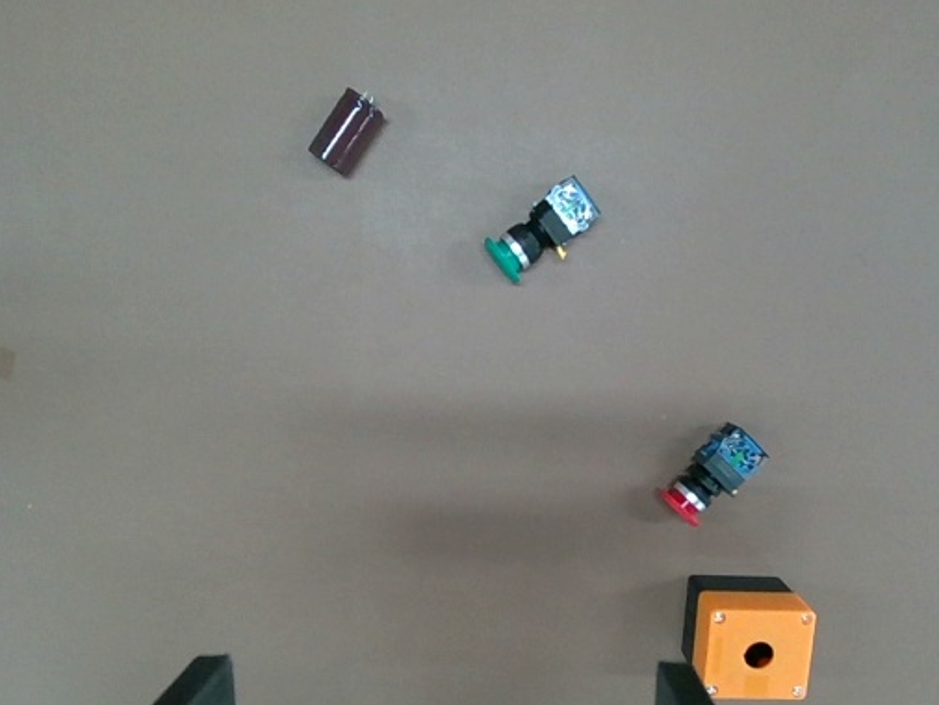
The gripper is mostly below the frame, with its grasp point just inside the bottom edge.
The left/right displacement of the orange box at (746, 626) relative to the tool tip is 19cm right.
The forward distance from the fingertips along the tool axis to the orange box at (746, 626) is 34cm.
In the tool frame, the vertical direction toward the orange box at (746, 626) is down.
